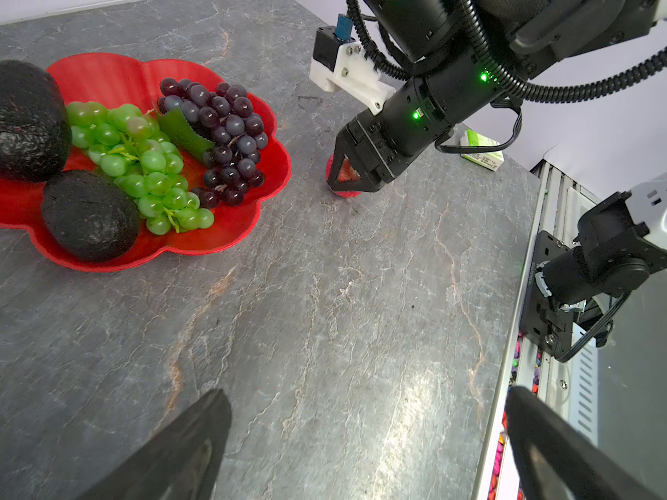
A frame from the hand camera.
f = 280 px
Question: Relative to the TCP, is the red scalloped fruit bowl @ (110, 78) off to the right? Yes or no?
Answer: no

Question: The blackish avocado @ (91, 216) — how much sideways and how much up or down to line up? Answer in a sentence.
Answer: That's 7.3 inches to the left and 0.7 inches up.

Question: how far is the red scalloped fruit bowl off the gripper line vertically in the hand cam
Answer in a sentence.
Answer: That's 4.1 inches up, gripper frame.

Question: tcp to the red scalloped fruit bowl along the approach axis, how far
Tell me briefly.
Answer: Approx. 11.3 inches.

